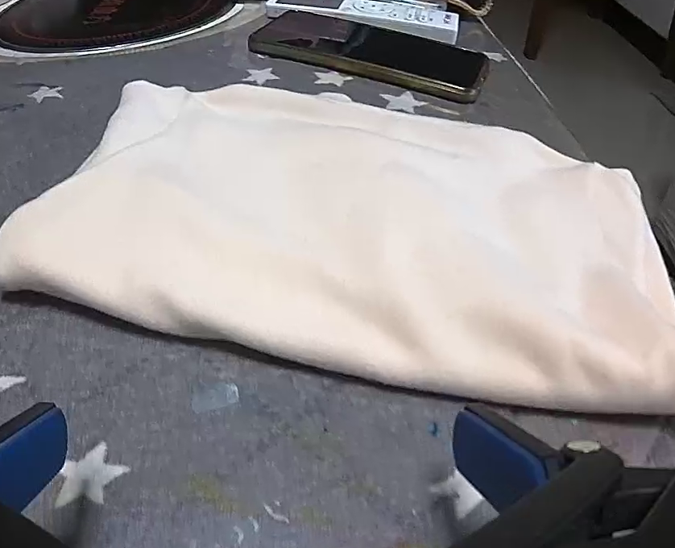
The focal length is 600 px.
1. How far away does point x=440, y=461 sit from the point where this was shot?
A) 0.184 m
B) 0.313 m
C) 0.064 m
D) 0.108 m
A
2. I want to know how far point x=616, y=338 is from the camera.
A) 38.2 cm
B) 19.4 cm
B
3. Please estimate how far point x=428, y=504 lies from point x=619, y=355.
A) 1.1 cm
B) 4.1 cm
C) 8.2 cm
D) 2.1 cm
C
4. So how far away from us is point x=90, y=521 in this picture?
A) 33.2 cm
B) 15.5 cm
B
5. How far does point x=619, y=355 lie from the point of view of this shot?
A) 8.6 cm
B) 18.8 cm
B
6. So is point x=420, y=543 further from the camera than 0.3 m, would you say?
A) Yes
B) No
B
